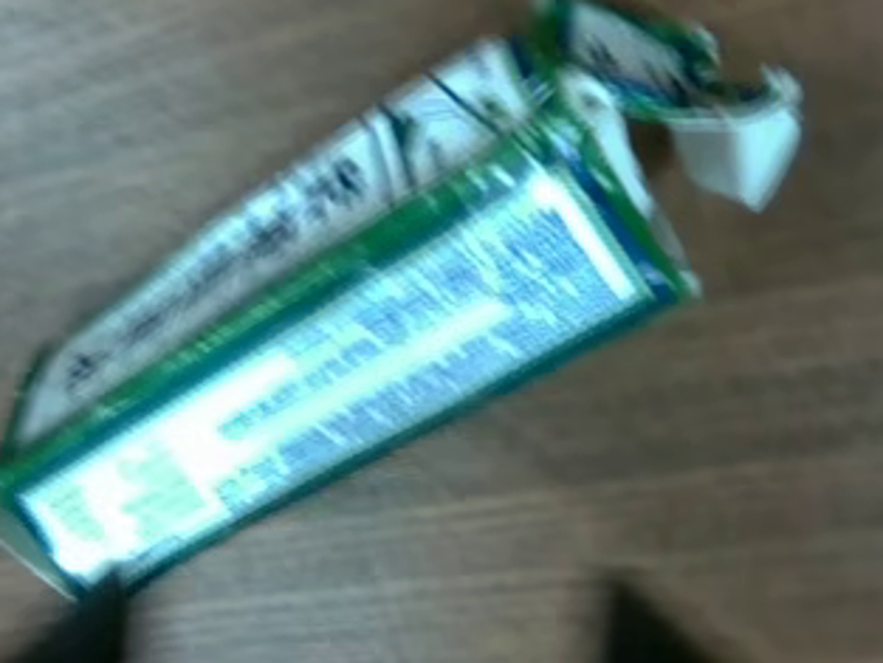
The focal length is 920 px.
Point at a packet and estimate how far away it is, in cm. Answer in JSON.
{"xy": [452, 246], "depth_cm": 9.9}
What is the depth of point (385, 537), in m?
0.148
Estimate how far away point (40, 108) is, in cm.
14.2
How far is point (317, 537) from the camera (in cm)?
15.1
